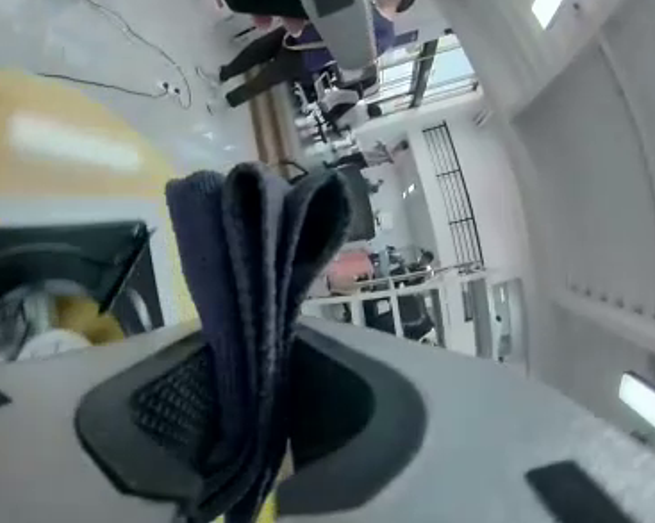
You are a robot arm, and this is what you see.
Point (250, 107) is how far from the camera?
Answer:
I'd say 231.0 centimeters.
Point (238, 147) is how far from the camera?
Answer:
I'd say 201.9 centimeters.
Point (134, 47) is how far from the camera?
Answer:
I'd say 90.3 centimeters.
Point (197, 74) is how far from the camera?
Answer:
I'd say 148.0 centimeters.
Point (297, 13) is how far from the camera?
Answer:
I'd say 11.0 centimeters.
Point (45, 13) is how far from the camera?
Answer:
I'd say 38.3 centimeters.
